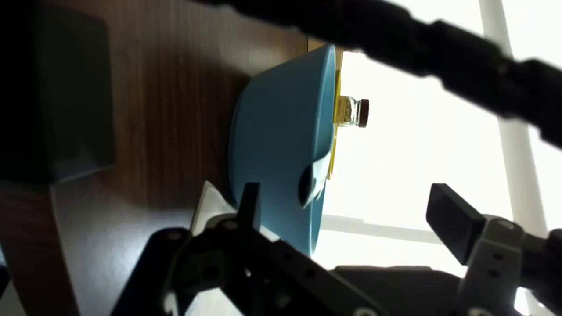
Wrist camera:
From the viewpoint of this photo, the bowl near (276, 118) is 20.5 centimeters away.
Seen from the camera, the spot at (68, 40) lies at a depth of 9.0 centimeters.
Along the camera's viewing axis, the spot at (483, 197) is 107.2 centimeters out.
Measured from the camera, the spot at (483, 253) is 9.2 centimeters away.
Looking through the camera, the spot at (542, 275) is about 11.2 centimeters away.
The camera depth at the spot at (435, 181) is 110.0 centimeters.
